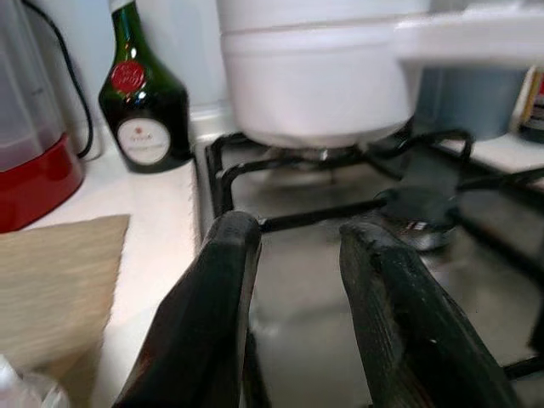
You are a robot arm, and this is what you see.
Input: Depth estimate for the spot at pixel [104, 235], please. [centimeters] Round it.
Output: 29cm
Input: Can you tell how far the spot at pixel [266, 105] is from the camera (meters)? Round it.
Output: 0.30m
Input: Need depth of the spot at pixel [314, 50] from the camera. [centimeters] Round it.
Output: 26cm
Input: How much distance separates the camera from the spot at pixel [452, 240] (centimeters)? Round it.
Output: 21cm
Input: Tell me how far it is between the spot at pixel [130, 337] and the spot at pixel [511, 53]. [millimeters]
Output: 293mm
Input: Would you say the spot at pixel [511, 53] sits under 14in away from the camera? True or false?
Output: True
